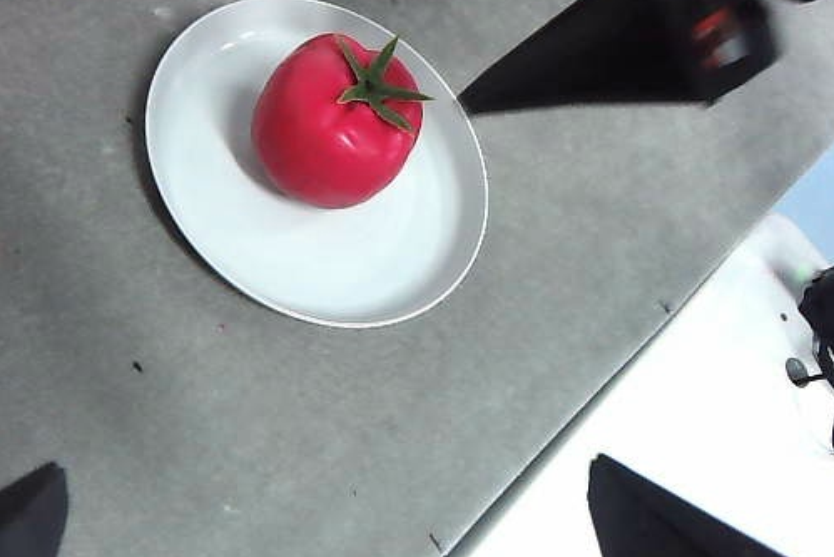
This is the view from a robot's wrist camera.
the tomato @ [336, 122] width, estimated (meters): 0.07
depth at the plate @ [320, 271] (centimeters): 38
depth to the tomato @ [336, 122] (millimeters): 340
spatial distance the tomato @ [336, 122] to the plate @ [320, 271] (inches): 3
